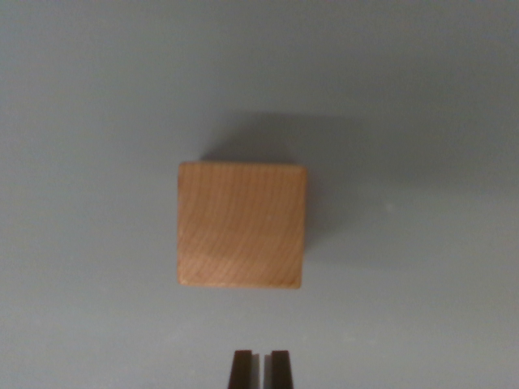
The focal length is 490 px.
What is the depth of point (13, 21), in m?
0.207
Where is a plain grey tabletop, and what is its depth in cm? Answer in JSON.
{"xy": [88, 194], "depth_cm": 21.2}
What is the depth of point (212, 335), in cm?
21.7
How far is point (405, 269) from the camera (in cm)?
21.3
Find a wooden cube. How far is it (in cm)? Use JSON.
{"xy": [241, 224], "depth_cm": 17.0}
